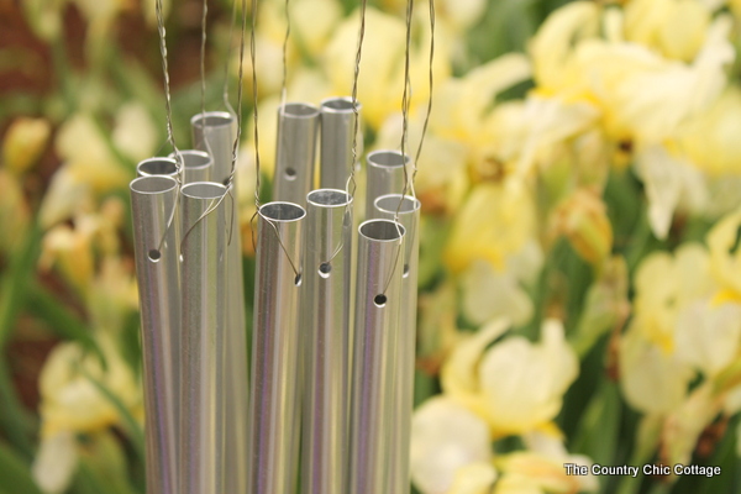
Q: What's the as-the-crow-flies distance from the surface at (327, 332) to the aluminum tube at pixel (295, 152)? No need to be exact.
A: About 3 inches
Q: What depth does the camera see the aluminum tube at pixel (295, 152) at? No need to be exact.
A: About 19 inches
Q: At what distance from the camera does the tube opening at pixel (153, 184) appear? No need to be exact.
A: About 18 inches
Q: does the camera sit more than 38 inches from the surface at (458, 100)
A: Nope
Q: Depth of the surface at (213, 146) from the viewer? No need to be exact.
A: About 19 inches
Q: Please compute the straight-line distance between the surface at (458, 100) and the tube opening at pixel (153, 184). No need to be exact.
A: About 10 inches
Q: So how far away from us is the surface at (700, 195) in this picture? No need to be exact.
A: About 27 inches
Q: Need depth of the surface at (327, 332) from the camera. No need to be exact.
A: About 18 inches
